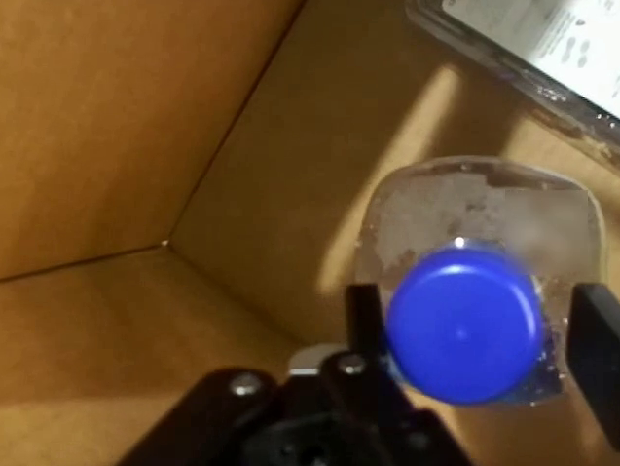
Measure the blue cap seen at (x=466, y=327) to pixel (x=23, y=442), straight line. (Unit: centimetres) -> 10.7 cm.
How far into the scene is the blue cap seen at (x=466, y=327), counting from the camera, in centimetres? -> 14.0 cm.
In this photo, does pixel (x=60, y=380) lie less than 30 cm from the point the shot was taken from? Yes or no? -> Yes.
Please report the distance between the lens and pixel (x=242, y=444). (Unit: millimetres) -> 107 mm.
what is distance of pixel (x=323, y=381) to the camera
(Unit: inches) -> 4.9 in.
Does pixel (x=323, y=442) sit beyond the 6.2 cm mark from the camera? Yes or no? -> Yes.
